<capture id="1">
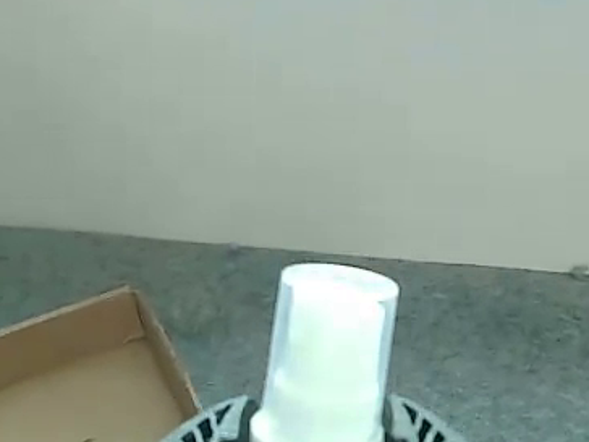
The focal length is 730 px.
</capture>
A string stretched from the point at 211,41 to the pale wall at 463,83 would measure 0.17 metres.
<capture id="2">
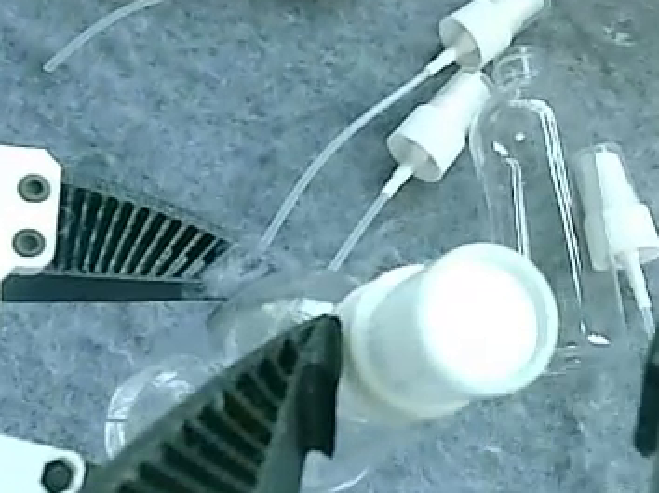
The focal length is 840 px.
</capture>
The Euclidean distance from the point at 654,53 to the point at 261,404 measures 0.26 metres.
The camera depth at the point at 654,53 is 0.31 metres.
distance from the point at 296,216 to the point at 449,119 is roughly 0.06 metres
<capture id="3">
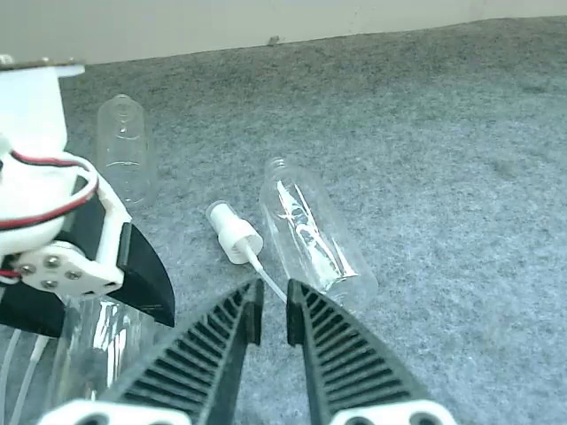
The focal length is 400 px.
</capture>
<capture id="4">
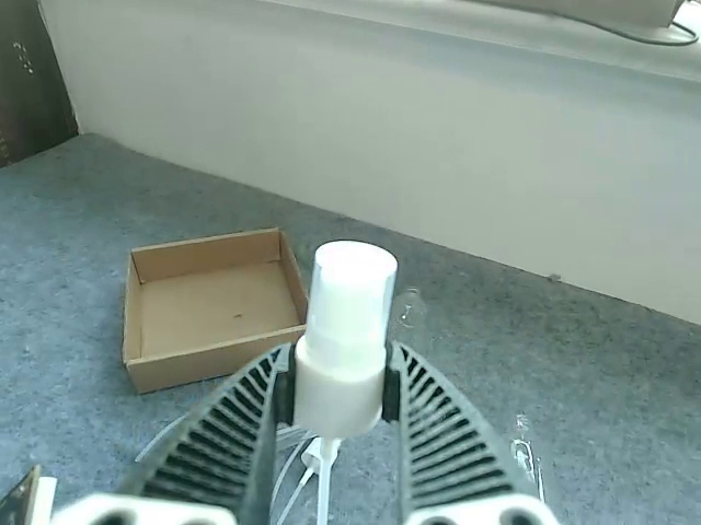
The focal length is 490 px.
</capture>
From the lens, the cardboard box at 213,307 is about 0.49 metres away.
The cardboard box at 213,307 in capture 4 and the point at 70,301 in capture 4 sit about 0.14 metres from each other.
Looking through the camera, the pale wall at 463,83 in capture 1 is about 0.45 metres away.
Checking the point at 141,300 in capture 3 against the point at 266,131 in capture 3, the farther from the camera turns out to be the point at 266,131 in capture 3.
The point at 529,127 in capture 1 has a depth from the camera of 0.45 metres.
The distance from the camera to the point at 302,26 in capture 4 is 0.50 metres.
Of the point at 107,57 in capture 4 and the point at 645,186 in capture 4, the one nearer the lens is the point at 645,186 in capture 4.
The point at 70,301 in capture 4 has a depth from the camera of 0.49 metres.
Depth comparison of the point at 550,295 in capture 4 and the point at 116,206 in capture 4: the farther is the point at 116,206 in capture 4.
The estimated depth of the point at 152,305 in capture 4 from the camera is 0.49 metres.
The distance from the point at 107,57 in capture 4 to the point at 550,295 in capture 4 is 0.62 metres.
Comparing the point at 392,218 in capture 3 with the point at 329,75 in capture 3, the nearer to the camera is the point at 392,218 in capture 3.
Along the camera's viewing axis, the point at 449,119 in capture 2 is 0.28 metres out.
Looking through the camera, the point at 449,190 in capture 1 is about 0.50 metres away.
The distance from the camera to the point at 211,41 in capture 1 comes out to 0.49 metres.
